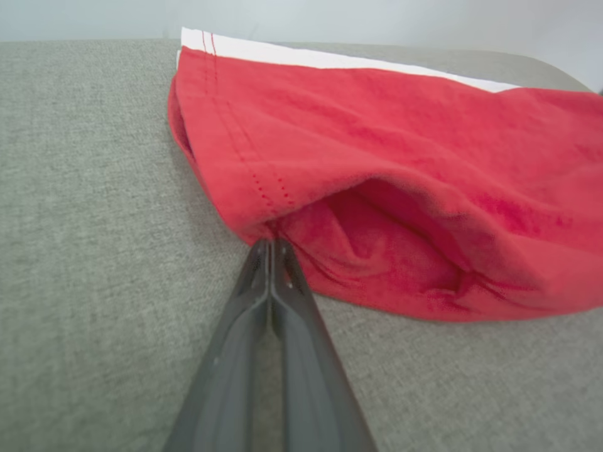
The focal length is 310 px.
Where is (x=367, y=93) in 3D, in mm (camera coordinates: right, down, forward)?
(35, -70, 165)

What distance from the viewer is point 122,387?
0.067 metres

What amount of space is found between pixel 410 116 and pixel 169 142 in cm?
12.2

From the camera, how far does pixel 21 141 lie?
0.097 metres

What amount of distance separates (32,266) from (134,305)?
30 mm

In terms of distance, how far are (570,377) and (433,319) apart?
0.179 ft

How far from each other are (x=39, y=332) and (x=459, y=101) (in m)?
0.210

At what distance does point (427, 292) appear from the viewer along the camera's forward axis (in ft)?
0.349

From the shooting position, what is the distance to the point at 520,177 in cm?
15.9

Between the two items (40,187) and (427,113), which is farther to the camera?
(427,113)

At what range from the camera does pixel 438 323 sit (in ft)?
0.350

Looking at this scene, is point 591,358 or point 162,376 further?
point 591,358

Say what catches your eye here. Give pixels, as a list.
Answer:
- leg hem (267,216)

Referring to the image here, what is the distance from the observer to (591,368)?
0.385 feet

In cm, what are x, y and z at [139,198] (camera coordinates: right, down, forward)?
(-5.5, -0.9, 9.8)

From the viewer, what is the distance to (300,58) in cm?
17.1

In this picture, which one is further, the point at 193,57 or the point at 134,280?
the point at 193,57

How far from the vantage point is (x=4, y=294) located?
0.226 ft
